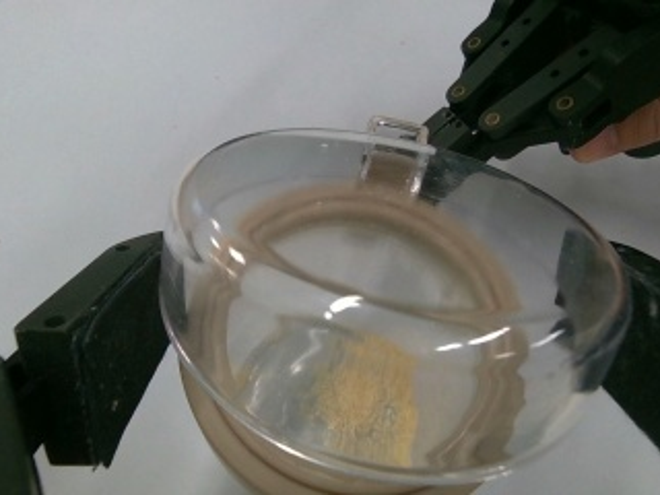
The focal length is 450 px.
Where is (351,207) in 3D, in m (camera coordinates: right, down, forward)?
(0.005, -0.009, 0.103)

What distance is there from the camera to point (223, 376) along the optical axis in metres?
0.08

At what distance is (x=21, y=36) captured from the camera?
279 mm

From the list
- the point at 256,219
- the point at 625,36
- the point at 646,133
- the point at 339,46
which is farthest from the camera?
the point at 339,46

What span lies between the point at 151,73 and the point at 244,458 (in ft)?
0.85

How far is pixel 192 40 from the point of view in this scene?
0.30 m

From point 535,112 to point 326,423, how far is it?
122 millimetres

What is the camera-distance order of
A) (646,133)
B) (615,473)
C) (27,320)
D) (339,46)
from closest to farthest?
(27,320) < (646,133) < (615,473) < (339,46)

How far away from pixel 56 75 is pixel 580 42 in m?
0.28

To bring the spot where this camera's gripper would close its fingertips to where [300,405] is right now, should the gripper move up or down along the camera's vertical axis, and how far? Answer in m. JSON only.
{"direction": "down", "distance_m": 0.025}

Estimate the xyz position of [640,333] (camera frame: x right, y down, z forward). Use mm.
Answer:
(55, 15, 80)

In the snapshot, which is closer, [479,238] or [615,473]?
[479,238]

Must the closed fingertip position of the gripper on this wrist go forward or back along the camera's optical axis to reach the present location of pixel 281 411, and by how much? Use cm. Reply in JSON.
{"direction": "back", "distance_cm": 3.5}

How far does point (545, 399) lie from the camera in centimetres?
7.9

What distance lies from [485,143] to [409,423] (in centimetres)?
11.3

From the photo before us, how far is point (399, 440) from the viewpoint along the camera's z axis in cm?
7.5

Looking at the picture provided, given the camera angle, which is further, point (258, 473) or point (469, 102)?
point (469, 102)

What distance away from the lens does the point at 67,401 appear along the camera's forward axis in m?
0.07

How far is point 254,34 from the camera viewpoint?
0.31 m

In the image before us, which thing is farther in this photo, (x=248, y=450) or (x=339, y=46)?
(x=339, y=46)

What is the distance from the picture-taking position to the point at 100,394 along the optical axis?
70mm

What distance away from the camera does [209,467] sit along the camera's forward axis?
0.541ft

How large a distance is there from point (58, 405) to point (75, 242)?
0.16m

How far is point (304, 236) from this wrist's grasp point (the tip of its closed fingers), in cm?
1.9

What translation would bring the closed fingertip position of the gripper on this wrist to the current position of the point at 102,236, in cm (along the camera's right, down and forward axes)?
(-11.6, -0.7, 9.9)

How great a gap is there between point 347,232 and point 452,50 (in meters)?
0.27

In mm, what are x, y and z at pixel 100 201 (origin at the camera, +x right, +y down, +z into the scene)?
(-115, -23, 221)
